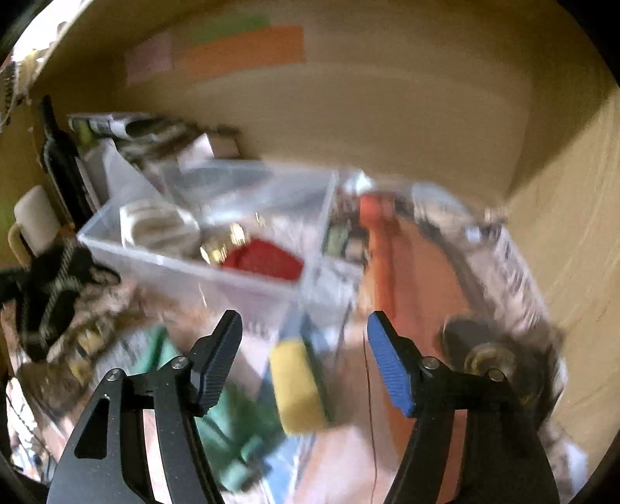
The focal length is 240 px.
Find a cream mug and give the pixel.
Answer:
(35, 217)

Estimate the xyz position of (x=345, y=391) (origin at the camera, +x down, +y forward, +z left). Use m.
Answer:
(0.093, 0.143, -0.028)

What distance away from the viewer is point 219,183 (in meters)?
0.303

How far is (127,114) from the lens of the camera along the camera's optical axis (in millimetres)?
245

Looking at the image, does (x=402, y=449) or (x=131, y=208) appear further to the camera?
(x=131, y=208)

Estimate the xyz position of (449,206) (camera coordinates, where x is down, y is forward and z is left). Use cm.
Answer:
(-7.4, 30.2, -21.5)

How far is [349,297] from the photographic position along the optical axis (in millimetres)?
213

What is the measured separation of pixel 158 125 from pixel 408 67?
1.271 feet

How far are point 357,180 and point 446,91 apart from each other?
0.188 m

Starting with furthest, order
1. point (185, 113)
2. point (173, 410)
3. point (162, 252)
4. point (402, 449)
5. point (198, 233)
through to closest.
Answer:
point (185, 113) > point (198, 233) > point (162, 252) > point (402, 449) > point (173, 410)

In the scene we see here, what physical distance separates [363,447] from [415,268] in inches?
7.35

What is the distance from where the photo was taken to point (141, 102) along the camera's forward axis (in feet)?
1.060

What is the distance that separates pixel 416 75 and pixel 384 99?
0.185 feet

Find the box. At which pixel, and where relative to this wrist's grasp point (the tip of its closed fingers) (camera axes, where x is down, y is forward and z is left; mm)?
[186, 268], offset (-28, 21, 82)

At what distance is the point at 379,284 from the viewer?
0.223 metres

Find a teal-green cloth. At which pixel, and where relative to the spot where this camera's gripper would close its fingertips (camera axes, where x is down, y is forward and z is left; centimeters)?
(240,430), offset (7.4, -1.1, 4.2)

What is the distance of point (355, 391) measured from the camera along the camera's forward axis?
0.468ft

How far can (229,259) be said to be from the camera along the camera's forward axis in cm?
22.1

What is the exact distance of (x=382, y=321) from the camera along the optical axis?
10.1 centimetres

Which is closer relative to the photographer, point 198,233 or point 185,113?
point 198,233
